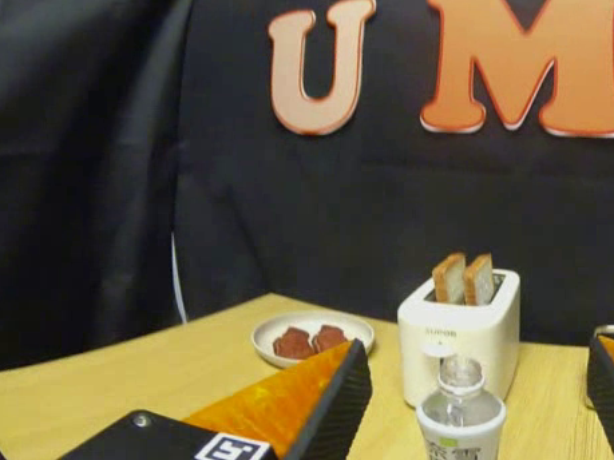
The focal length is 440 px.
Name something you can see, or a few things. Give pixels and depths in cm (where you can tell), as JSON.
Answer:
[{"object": "white toaster", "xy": [458, 333], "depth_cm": 41.0}, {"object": "small clear bottle", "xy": [462, 445]}, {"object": "wooden table", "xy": [80, 400]}]

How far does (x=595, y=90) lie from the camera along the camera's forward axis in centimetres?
48.3

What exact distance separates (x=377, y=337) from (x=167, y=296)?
800 millimetres

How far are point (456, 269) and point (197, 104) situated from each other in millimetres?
894

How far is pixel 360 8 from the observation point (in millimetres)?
741

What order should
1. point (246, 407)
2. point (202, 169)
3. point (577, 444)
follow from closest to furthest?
point (246, 407), point (577, 444), point (202, 169)

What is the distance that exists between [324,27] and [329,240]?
49.0 cm

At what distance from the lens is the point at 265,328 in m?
0.68

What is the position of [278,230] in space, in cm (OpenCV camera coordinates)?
(-6.3, 0.3, 96.5)

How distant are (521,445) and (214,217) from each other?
3.016 ft

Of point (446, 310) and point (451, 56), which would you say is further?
point (451, 56)

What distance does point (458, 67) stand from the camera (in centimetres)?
62.1

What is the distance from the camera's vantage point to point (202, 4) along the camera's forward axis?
3.687 feet

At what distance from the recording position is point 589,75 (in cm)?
48.5

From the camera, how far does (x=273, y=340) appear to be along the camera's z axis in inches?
26.07

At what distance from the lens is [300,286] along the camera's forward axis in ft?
3.12

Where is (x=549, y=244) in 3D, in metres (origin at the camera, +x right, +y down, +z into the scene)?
(0.349, 0.032, 0.574)

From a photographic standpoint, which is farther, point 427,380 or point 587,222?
point 587,222
